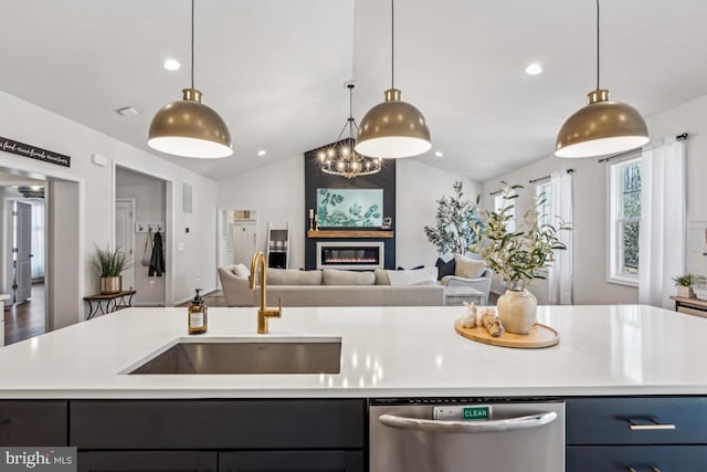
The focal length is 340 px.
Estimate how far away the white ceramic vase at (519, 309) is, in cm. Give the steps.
Edges: (517, 289), (517, 334)
Physical size ~ 17.4 cm
Size in pixels = 334 - 289 = 45 px
Distance from the camera = focal length * physical size / size in pixels = 340 * 17.4 / 45 = 131.5 cm
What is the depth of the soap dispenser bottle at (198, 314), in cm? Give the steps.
Edges: (197, 288), (197, 334)
Physical size ~ 19.0 cm
Size in pixels = 334 - 288 = 46 px
Distance from the camera = focal length * physical size / size in pixels = 340 * 19.0 / 46 = 140.4 cm
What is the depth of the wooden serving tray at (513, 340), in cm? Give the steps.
Edges: (455, 332), (559, 334)
Physical size ~ 39.0 cm
Size in pixels = sqrt((559 - 455)**2 + (334 - 332)**2) = 104 px
Distance from the camera = focal length * physical size / size in pixels = 340 * 39.0 / 104 = 127.5 cm
